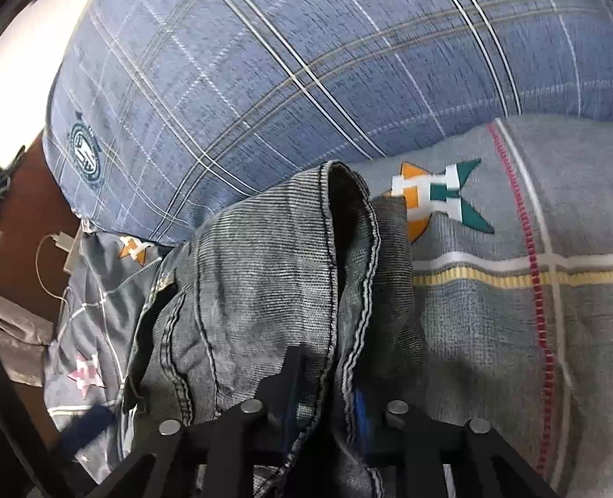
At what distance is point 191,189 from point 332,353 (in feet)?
1.049

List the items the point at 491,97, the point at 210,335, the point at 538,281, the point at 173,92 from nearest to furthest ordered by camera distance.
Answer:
the point at 538,281 → the point at 210,335 → the point at 491,97 → the point at 173,92

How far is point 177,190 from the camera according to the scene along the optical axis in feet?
1.158

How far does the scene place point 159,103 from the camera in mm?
260

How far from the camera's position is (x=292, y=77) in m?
0.209

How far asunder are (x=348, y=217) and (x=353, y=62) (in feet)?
0.521

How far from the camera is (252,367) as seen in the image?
12.6 cm

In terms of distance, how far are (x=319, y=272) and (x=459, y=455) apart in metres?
0.087

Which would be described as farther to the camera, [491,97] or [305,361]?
[491,97]

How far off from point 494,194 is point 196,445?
0.202 metres

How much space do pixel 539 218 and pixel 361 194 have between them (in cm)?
11.0

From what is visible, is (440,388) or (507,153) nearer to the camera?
(440,388)

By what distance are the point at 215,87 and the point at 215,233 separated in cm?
18.7

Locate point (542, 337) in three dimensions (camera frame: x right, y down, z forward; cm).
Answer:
(11.1, 3.7, 8.6)

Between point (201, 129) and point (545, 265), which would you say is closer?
point (545, 265)

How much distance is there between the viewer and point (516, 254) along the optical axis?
0.379 ft

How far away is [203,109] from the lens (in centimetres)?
25.4

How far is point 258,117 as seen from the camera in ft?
0.814

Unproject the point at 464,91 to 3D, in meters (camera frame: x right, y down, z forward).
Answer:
(0.129, -0.139, 0.173)

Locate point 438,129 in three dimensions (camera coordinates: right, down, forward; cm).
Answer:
(11.9, -11.5, 21.4)

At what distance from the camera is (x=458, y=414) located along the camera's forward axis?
9.3cm

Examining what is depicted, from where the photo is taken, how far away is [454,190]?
0.168m

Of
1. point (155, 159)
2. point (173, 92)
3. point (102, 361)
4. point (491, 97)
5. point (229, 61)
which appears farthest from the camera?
point (102, 361)
